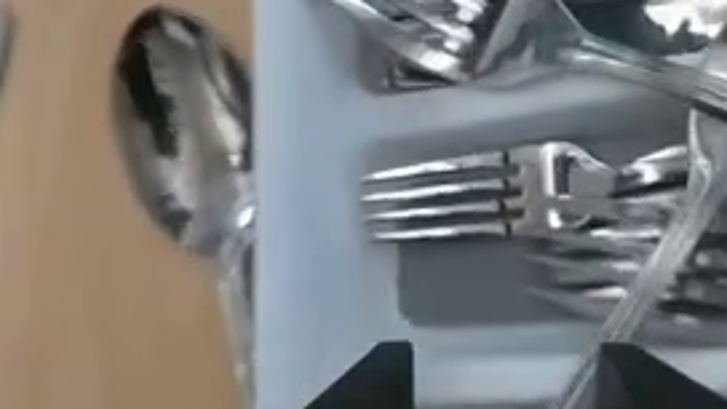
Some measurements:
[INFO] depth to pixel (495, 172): 0.197 m
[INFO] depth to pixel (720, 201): 0.176 m
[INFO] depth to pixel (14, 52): 0.246 m
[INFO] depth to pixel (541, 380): 0.175 m
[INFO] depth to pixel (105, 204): 0.230 m
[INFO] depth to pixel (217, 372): 0.214 m
